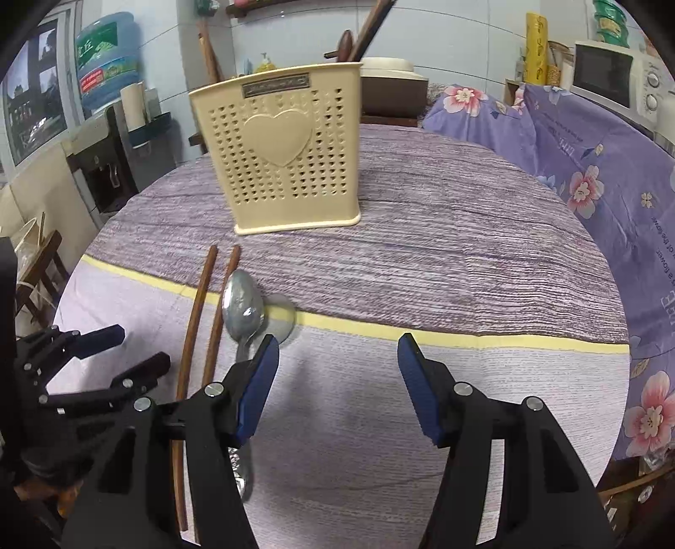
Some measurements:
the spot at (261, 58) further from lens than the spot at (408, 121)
yes
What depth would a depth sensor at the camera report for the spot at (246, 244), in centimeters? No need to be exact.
25 cm
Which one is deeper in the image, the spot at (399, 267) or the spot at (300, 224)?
the spot at (300, 224)
